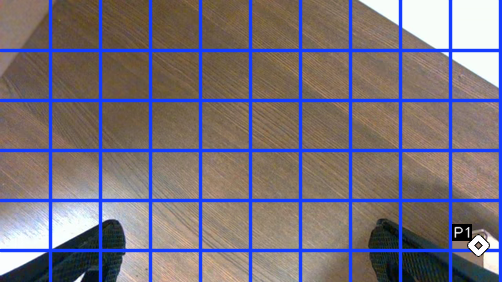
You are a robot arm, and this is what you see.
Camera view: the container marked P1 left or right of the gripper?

right

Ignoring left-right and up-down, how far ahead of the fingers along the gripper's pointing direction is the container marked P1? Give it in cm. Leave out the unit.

15.6

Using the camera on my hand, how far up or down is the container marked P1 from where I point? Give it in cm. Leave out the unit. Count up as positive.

-18.1

